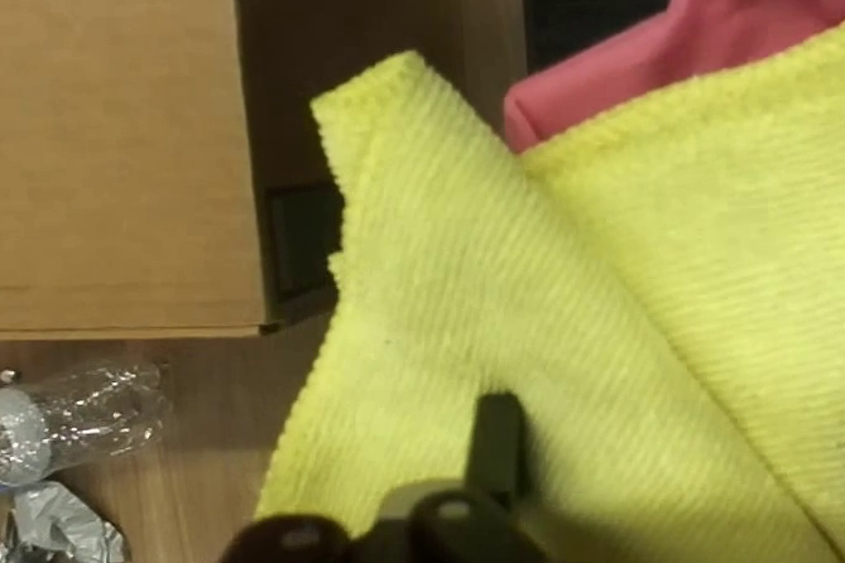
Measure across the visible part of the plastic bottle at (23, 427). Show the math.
True size ≈ 6.7 cm
Endpoints: (12, 385), (37, 480)
Apparent size = sqrt((37 - 12)^2 + (480 - 385)^2) = 98 px
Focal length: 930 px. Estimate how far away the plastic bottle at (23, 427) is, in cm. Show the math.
Depth = focal length * true size / apparent size = 930 * 6.7 / 98 = 63.6 cm
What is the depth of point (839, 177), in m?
0.152
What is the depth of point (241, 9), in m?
0.290
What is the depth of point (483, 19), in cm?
53.5
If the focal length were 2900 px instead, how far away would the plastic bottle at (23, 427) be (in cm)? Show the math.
Depth = focal length * true size / apparent size = 2900 * 6.7 / 98 = 198.3 cm
